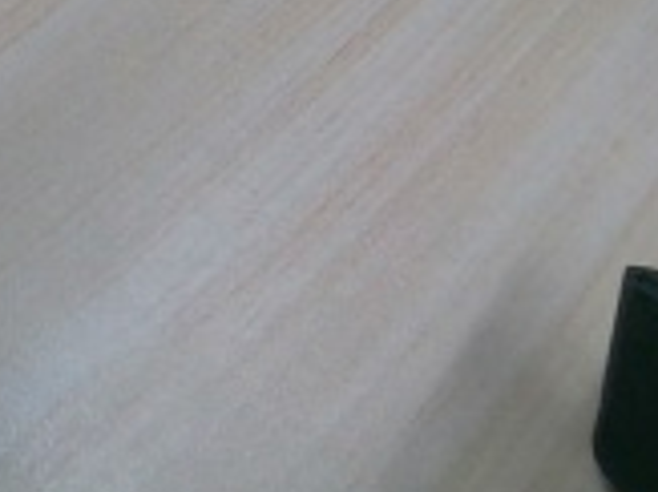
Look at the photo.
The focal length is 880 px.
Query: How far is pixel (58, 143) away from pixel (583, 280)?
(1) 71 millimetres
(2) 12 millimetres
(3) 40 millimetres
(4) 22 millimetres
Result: 1
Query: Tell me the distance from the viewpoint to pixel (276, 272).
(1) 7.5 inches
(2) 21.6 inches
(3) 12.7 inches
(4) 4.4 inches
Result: 4
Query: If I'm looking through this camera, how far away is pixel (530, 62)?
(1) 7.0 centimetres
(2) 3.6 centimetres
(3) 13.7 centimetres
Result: 3
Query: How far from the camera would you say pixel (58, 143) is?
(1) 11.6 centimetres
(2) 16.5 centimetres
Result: 1
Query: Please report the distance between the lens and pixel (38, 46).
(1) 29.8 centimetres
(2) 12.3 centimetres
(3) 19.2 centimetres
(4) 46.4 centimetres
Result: 2
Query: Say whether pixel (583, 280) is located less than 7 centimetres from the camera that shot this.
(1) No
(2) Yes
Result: 1
